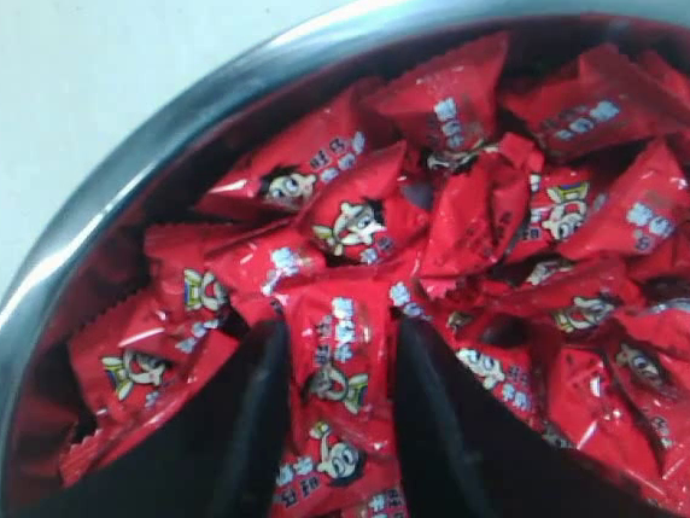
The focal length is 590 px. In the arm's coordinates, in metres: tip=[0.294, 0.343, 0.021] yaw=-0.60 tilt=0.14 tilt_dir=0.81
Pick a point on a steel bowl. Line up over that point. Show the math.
Steel bowl: at (85, 263)
Spot straight below the gripper: (343, 358)
Gap right in the picture: about -0.049 m
Gap up in the picture: about 0.021 m
Picture right, in the arm's axes = (cos(yaw), sin(yaw)) = (cos(-0.60), sin(-0.60)) = (0.825, -0.565)
Picture up, in the arm's axes = (-sin(yaw), cos(yaw)) = (0.565, 0.825)
Move = gap right * picture right + gap up * picture up = -0.049 * (0.825, -0.565) + 0.021 * (0.565, 0.825) = (-0.029, 0.045) m
New position = tip + move = (0.294, 0.343) + (-0.029, 0.045) = (0.265, 0.388) m
Distance to move = sqrt((-0.029)^2 + 0.045^2) = 0.054 m
Lined up to begin with (within 0.02 m)? 0.054 >= 0.02, so no
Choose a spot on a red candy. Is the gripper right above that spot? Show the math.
Red candy: at (602, 102)
Spot straight below the gripper: (343, 358)
Gap right in the picture: about 0.049 m
Gap up in the picture: about 0.053 m
Picture right, in the arm's axes = (cos(yaw), sin(yaw)) = (cos(-0.60), sin(-0.60)) = (0.825, -0.565)
Picture up, in the arm's axes = (-sin(yaw), cos(yaw)) = (0.565, 0.825)
Move = gap right * picture right + gap up * picture up = 0.049 * (0.825, -0.565) + 0.053 * (0.565, 0.825) = (0.070, 0.016) m
New position = tip + move = (0.294, 0.343) + (0.070, 0.016) = (0.364, 0.359) m
Distance to move = sqrt(0.070^2 + 0.016^2) = 0.072 m
Lined up (within 0.02 m)? 0.072 >= 0.02, so no
